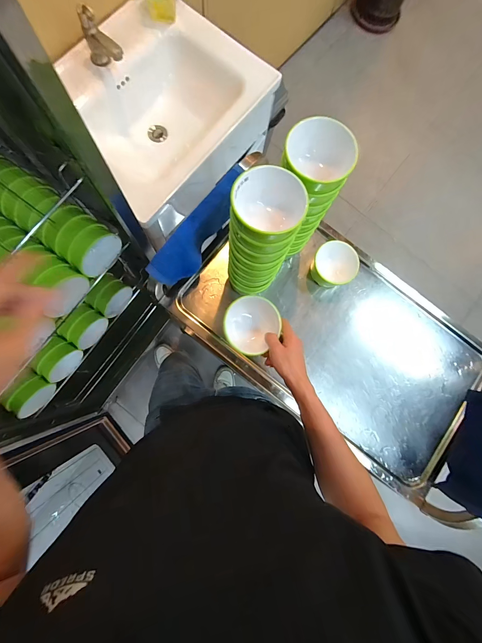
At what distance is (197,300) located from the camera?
71.7cm

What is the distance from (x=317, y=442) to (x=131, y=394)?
1075mm

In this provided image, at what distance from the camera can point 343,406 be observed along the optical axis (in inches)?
27.44

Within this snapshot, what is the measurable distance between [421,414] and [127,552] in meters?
0.679

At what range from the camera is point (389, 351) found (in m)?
0.720

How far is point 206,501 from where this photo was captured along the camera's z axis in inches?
18.34

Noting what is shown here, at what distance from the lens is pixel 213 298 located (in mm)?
708

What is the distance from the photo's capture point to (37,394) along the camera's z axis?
2.374 feet

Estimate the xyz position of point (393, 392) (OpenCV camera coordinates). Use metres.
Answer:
(0.383, 0.177, 0.709)

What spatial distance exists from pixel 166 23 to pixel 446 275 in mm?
1546

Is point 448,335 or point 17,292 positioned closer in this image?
point 17,292

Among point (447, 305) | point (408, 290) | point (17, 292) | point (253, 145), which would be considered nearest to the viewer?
point (17, 292)

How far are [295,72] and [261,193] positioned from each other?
1.656 metres

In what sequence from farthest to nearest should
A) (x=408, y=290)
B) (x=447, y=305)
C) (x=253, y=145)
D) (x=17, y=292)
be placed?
1. (x=447, y=305)
2. (x=253, y=145)
3. (x=408, y=290)
4. (x=17, y=292)

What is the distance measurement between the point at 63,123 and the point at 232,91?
0.680 metres

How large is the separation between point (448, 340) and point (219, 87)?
36.66 inches

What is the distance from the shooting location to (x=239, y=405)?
0.538 metres

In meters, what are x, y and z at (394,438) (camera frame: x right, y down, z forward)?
(0.372, 0.282, 0.682)

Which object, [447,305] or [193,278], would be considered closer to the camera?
[193,278]

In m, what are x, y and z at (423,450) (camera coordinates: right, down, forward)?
(0.441, 0.312, 0.682)

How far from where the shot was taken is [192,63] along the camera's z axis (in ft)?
2.565

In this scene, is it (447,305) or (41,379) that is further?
(447,305)

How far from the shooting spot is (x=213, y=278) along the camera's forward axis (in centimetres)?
71.8
